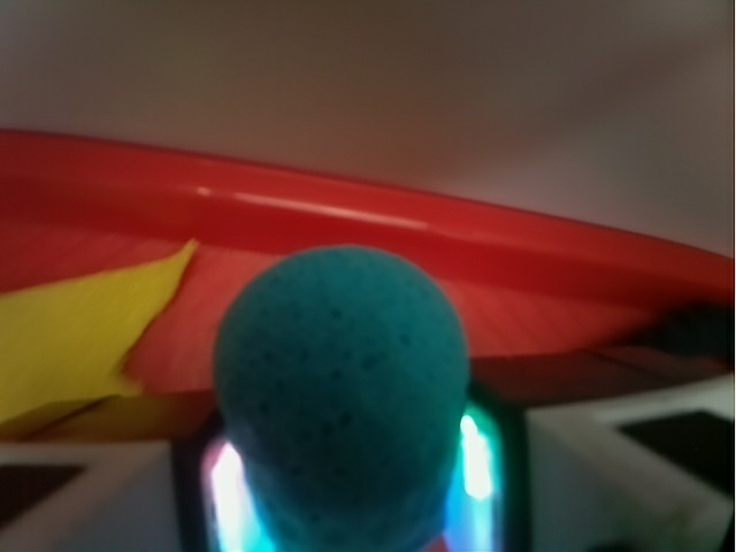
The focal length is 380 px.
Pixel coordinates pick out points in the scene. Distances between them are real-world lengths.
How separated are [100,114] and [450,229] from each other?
0.319ft

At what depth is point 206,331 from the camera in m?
0.102

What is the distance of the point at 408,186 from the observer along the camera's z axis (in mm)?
110

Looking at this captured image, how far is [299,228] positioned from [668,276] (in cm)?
12.2

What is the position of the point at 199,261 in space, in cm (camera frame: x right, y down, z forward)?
(-4.2, -0.6, 10.6)

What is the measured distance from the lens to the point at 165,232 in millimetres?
106

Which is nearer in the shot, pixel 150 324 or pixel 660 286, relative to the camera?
pixel 150 324

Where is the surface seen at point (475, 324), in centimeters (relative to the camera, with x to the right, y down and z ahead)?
(3.9, 1.3, 11.7)

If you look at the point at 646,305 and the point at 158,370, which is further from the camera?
the point at 646,305

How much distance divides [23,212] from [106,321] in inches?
1.61

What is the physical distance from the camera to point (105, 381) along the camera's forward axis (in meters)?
0.093

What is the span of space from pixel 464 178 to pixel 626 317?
8.0cm

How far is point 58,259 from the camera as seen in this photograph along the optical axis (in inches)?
3.97

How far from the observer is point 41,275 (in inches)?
3.90

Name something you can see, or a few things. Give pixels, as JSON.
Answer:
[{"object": "blue ball", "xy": [343, 381]}]

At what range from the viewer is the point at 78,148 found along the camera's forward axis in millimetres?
97

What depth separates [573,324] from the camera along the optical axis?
124mm
